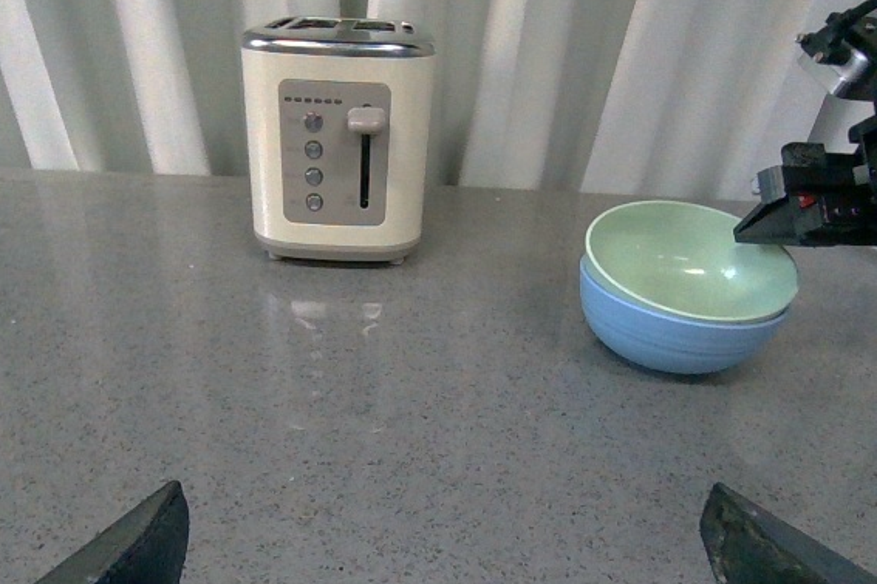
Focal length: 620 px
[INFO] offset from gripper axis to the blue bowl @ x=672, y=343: 17.0 cm to the right; 10.3 cm down
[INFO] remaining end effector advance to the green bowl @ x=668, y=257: 36.6 cm
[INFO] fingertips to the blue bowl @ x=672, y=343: 32.7 cm
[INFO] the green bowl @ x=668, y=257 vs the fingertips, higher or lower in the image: higher
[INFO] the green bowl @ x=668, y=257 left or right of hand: right
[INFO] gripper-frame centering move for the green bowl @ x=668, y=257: 20.8 cm to the right; 8.4 cm down
